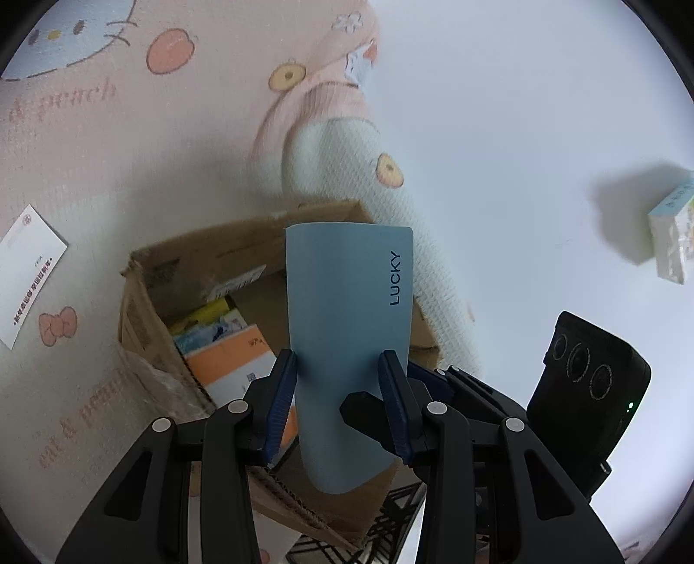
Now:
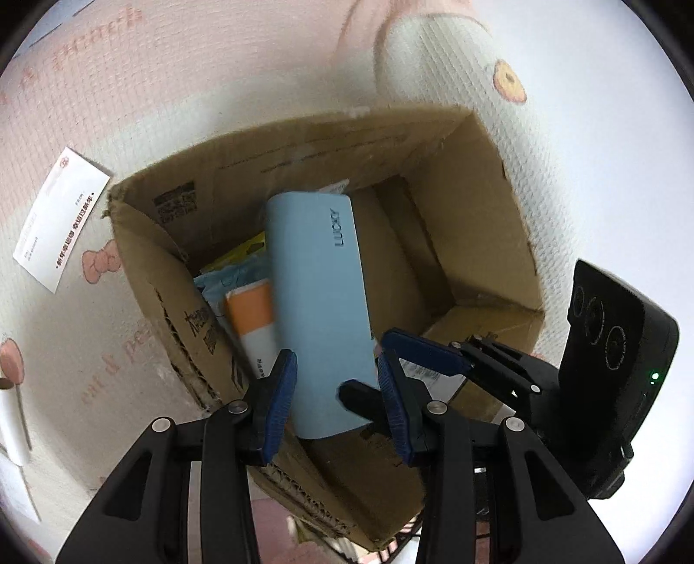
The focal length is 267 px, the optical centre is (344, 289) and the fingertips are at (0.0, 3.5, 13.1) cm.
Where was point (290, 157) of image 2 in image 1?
[235, 247]
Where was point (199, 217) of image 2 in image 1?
[169, 289]
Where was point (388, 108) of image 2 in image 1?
[299, 208]
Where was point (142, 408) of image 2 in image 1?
[99, 472]
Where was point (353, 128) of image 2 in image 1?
[276, 225]
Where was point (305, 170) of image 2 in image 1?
[240, 257]
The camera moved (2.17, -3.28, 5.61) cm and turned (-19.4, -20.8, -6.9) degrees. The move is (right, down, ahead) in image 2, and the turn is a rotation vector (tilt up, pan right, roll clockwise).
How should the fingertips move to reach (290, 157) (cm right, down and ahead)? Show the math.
Match in image 1: (235, 247)
Lens distortion: too large to triangulate
Depth by eye ≈ 13.7 cm
Right of the camera ≈ -3.1 cm
Down from the camera ≈ -7.5 cm
From the fingertips = (right, down, depth) − fingertips = (-3.1, -7.5, 13.7) − (0.0, 3.5, 13.1) = (-3.1, -11.0, 0.6) cm
Between the fingers? no
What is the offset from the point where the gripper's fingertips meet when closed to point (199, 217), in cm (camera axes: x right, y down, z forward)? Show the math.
Match in image 1: (169, 289)
Lens distortion: too large to triangulate
Depth by eye ≈ 14.1 cm
Right of the camera ≈ -8.8 cm
Down from the camera ≈ -4.4 cm
From the fingertips = (right, down, depth) − fingertips = (-8.8, -4.4, 14.1) − (0.0, 3.5, 13.1) = (-8.8, -7.9, 1.0) cm
Between the fingers? no
